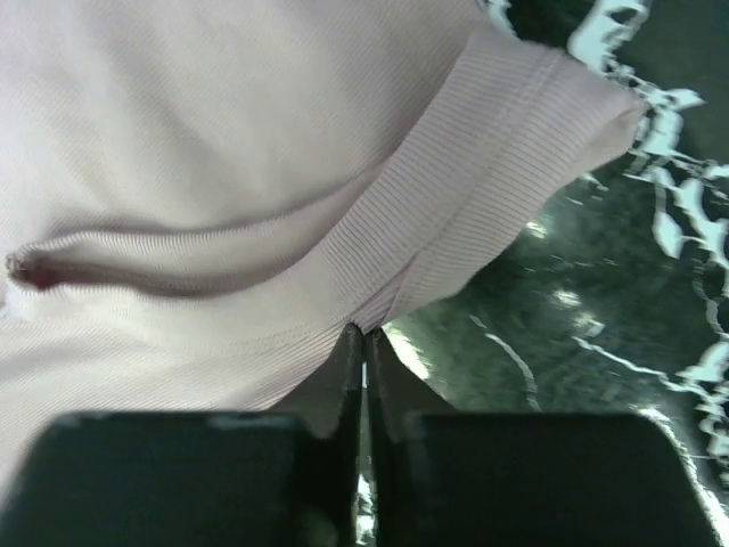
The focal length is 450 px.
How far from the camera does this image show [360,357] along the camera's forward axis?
4.51 inches

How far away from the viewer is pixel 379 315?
0.149 meters

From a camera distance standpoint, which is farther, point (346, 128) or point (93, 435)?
point (346, 128)

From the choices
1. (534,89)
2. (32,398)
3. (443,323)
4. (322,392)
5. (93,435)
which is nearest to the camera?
(93,435)

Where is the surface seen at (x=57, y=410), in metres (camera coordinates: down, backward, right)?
(0.063, -0.210, -0.149)

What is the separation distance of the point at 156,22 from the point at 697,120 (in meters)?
0.178

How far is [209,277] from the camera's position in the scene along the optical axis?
0.170m

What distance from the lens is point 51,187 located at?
0.176 meters

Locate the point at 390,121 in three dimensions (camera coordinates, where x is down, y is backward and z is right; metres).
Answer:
(-0.052, -0.148, 0.007)

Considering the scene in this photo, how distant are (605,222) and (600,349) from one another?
0.158 feet

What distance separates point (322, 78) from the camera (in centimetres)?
14.7

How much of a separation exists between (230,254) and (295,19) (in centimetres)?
8.2

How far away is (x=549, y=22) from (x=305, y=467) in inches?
5.69

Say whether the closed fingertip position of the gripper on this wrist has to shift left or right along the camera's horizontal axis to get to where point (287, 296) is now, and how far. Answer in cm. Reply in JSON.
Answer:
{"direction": "left", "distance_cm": 2.7}

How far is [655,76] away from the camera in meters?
0.133

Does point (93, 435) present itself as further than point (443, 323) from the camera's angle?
No

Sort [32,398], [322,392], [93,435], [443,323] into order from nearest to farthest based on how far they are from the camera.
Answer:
1. [93,435]
2. [322,392]
3. [443,323]
4. [32,398]

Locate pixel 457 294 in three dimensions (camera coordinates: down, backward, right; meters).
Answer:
(0.006, -0.168, 0.033)

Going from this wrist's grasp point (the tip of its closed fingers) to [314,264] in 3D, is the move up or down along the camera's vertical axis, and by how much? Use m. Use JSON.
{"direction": "up", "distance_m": 0.024}

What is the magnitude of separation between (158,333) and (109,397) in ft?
0.170

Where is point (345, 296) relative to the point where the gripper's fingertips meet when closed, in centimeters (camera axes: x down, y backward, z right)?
(-1.3, 0.0, -0.6)

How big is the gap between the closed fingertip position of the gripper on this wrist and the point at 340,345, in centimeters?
2.8

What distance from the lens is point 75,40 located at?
0.512ft

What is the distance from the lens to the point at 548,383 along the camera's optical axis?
17.4 centimetres

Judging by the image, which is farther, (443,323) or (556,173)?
(443,323)

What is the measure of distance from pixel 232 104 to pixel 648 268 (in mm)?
155

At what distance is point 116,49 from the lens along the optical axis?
0.156 m
